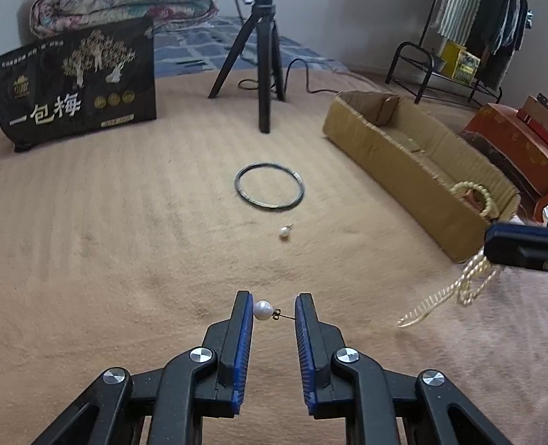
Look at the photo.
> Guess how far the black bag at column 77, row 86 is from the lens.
about 26.7 centimeters
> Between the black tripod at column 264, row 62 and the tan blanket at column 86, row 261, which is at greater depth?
the black tripod
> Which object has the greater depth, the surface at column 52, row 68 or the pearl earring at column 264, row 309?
the surface at column 52, row 68
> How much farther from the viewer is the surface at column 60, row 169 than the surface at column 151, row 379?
about 19.0 centimeters
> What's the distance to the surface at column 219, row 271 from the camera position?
about 21.5 centimeters
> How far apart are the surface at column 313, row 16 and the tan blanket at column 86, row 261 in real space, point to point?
about 189.2 centimeters
